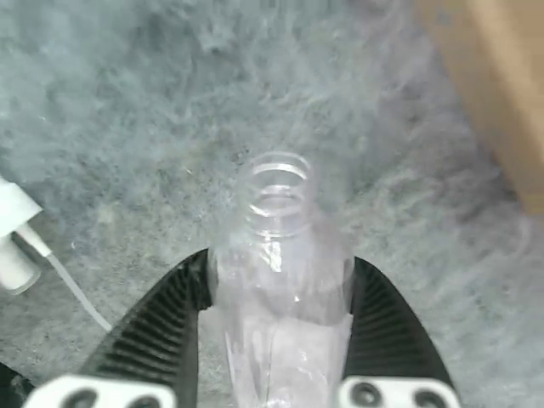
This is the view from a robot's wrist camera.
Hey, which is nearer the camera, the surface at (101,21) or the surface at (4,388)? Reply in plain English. Pretty sure it's the surface at (101,21).
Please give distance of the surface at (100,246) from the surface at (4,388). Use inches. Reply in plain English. Close to 5.2 in.
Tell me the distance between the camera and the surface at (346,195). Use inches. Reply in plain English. 6.6 in or so.
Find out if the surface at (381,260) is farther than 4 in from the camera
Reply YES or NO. YES
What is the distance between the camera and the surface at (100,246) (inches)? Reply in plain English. Maybe 7.3 in.
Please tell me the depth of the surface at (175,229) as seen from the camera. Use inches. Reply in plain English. It's 7.1 in away.
